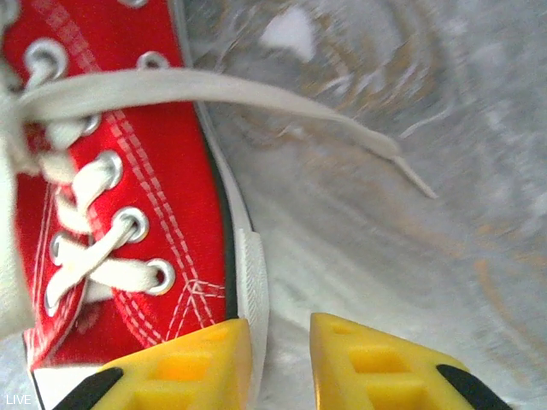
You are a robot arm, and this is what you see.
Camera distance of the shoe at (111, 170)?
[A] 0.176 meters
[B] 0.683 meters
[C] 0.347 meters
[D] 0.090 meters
D
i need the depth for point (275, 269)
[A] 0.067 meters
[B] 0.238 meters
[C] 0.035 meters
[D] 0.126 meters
D
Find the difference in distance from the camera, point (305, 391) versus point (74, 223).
0.029 meters
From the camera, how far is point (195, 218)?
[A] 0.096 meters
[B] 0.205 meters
A
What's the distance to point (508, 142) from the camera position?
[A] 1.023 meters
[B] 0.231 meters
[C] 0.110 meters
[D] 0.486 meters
C
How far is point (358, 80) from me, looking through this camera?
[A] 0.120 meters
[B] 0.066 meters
A
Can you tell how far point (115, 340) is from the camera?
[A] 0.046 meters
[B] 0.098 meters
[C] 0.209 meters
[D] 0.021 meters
B
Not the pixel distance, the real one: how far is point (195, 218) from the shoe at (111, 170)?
0.026 meters
